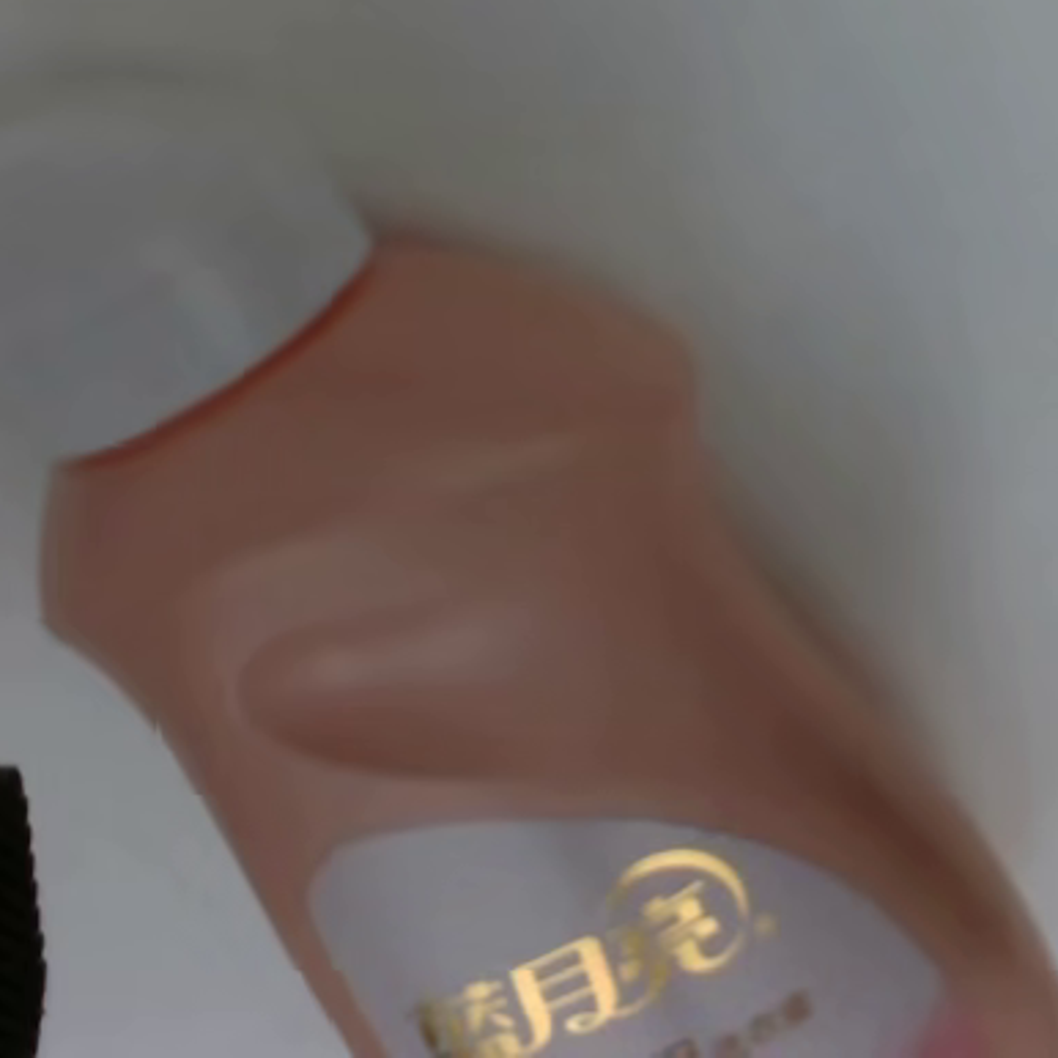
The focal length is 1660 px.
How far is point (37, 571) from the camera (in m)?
0.15
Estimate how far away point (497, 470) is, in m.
0.12
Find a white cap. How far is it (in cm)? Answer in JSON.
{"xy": [138, 272], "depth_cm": 11.8}
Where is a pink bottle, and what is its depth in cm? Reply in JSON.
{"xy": [535, 650], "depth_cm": 12.2}
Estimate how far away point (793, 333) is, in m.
0.14
